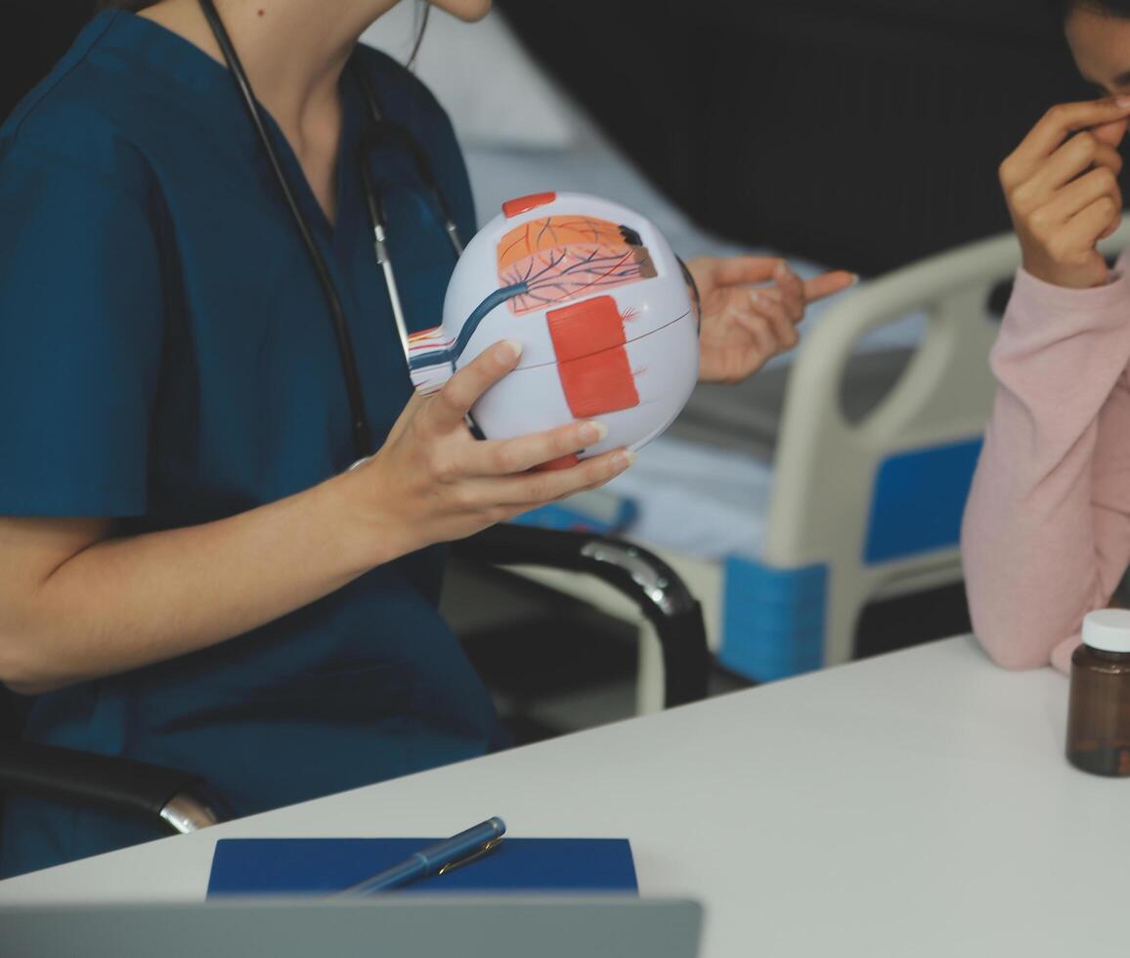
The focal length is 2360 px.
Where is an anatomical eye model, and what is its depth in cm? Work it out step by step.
Location: (569, 320)
Edge pixels: (449, 292), (697, 349)
Apparent span = √((697 - 449)² + (349 - 292)²) = 254 px
True span ≈ 14.1 cm
Distance = focal length · true span / apparent span = 2360 · 14.1 / 254 = 131.0 cm
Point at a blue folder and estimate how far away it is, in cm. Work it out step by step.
Location: (388, 851)
Edge pixels: (211, 869), (631, 865)
Apparent span = √((631 - 211)² + (869 - 865)²) = 420 px
True span ≈ 22.0 cm
Distance = focal length · true span / apparent span = 2360 · 22.0 / 420 = 123.6 cm
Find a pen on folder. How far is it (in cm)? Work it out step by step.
Location: (434, 858)
Edge pixels: (339, 896), (505, 828)
Apparent span = √((505 - 339)² + (896 - 828)²) = 179 px
True span ≈ 9.3 cm
Distance = focal length · true span / apparent span = 2360 · 9.3 / 179 = 122.6 cm
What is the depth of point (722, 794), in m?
1.342
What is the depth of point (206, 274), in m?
1.515
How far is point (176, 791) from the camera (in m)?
1.395
